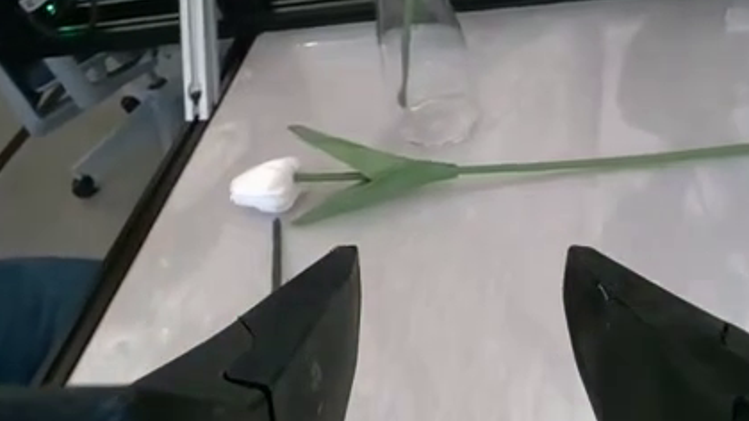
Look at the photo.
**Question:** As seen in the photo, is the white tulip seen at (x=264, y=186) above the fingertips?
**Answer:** Yes

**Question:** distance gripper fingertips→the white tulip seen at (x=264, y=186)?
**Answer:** Approx. 0.239 metres

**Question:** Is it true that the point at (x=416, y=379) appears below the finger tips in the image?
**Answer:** Yes

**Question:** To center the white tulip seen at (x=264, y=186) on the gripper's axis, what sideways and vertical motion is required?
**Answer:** 0.094 metres to the left, 0.065 metres down

